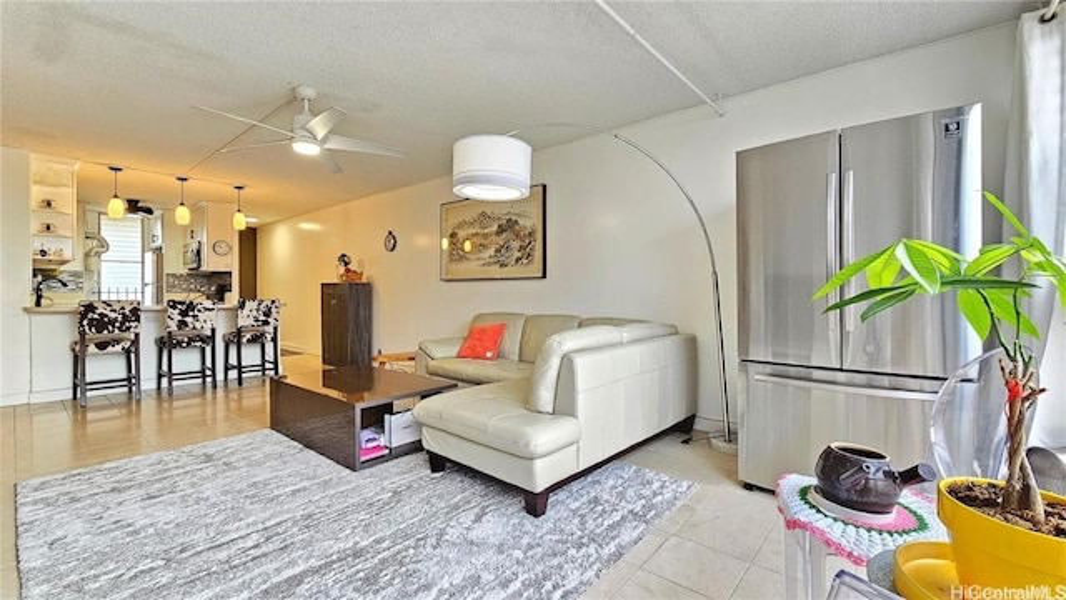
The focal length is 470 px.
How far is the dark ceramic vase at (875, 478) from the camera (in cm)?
99.4
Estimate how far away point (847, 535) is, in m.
0.97
